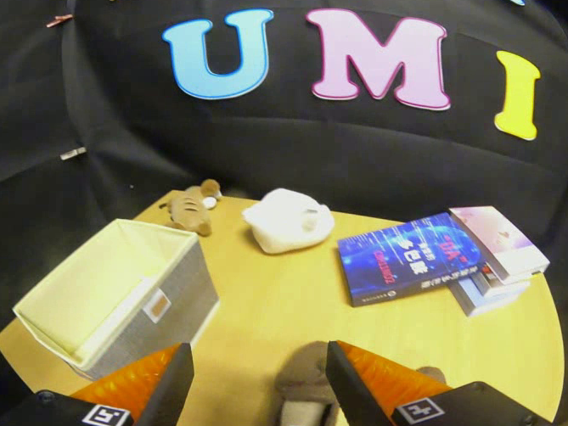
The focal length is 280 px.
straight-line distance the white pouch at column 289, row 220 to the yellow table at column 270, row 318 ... 220 mm
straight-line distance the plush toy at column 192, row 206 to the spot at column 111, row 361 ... 517 mm
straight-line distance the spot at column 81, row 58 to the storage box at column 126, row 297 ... 1042 mm
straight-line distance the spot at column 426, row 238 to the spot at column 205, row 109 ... 704 mm
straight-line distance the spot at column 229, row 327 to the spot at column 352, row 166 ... 561 mm
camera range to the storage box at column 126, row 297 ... 481 mm
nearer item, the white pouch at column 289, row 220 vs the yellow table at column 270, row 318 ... the yellow table
